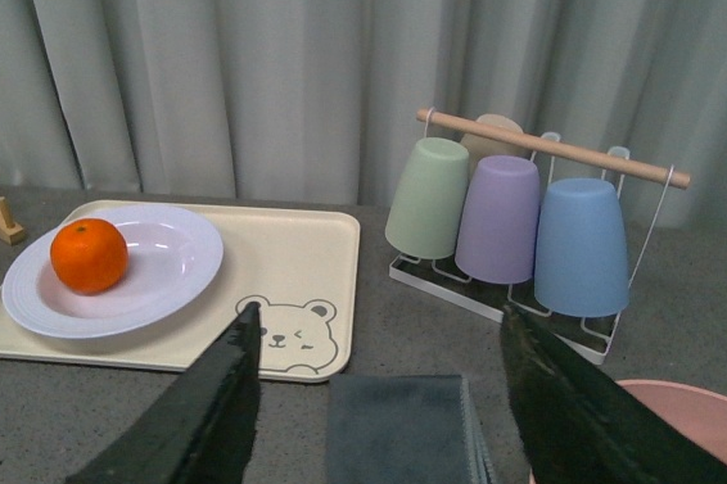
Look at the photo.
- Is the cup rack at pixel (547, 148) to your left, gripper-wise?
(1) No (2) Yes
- 1
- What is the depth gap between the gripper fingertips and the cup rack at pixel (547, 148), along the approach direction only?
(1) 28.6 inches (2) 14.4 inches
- 2
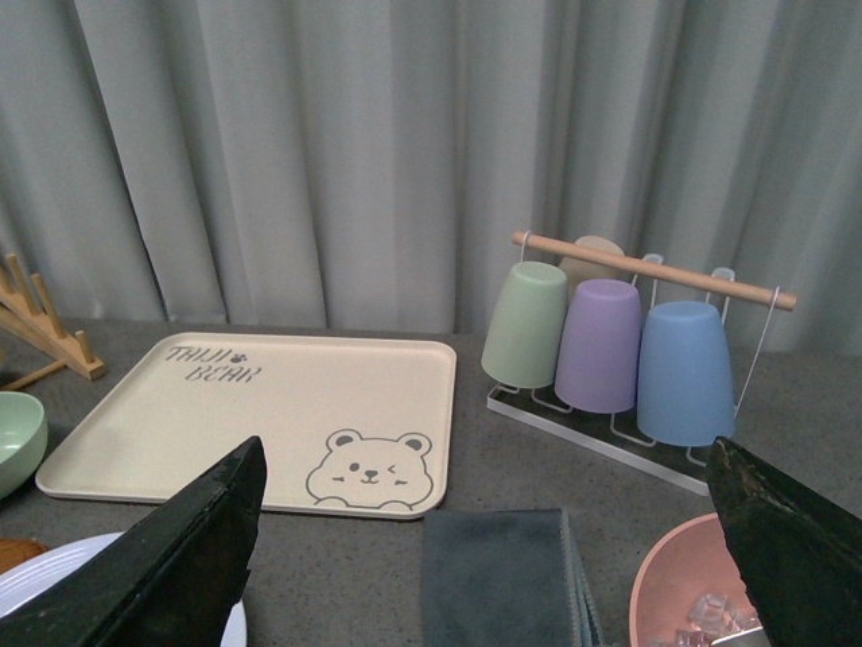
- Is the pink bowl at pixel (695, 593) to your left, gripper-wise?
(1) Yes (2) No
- 2
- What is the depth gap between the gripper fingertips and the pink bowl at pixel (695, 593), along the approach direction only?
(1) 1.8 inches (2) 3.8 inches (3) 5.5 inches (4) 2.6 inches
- 3
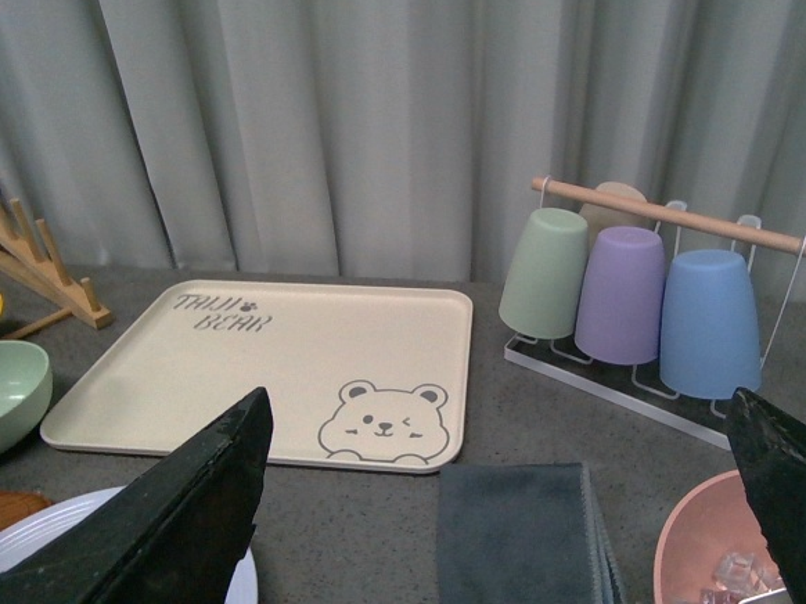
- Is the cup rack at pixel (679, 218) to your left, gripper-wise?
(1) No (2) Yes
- 1
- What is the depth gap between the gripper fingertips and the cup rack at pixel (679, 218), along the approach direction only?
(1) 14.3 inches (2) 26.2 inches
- 1
